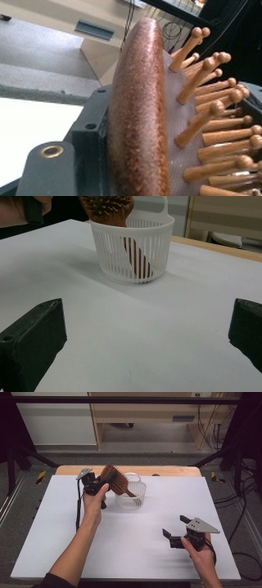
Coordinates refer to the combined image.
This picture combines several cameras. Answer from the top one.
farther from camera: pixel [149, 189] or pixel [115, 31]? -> pixel [115, 31]
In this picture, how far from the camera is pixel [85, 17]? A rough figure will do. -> roughly 1.4 meters
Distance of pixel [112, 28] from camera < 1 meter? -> no
